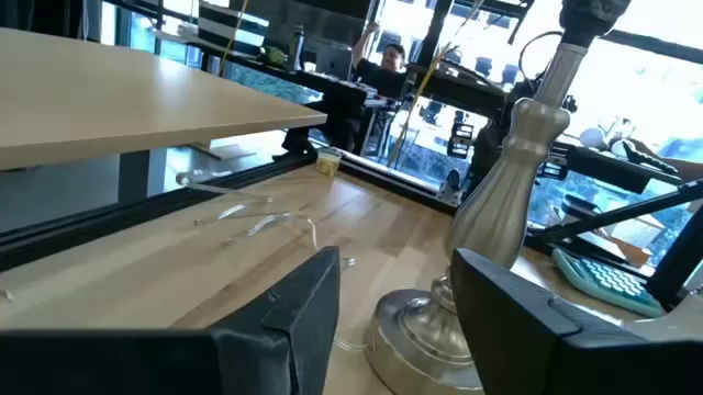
Prompt: Estimate the extra distance from the camera to pixel (215, 250) compared with pixel (531, 191). Measure in metres. Roughly is fine.
Response: The depth gap between pixel (531, 191) and the farther pixel (215, 250) is 0.15 m.

Prompt: Estimate the extra distance from the camera to pixel (225, 44) compared with pixel (104, 326). Measure in metres. Roughly is fine.
Response: The depth gap between pixel (104, 326) and the farther pixel (225, 44) is 1.80 m.

Prompt: Estimate the extra distance from the camera to pixel (79, 58) compared with pixel (401, 362). Measure in metres. Roughly is fine.
Response: The depth gap between pixel (401, 362) and the farther pixel (79, 58) is 0.44 m.

Prompt: What's the distance from my viewpoint to pixel (539, 135) in metres? Roughly is fine.
Response: The range from the camera to pixel (539, 135) is 0.26 m.

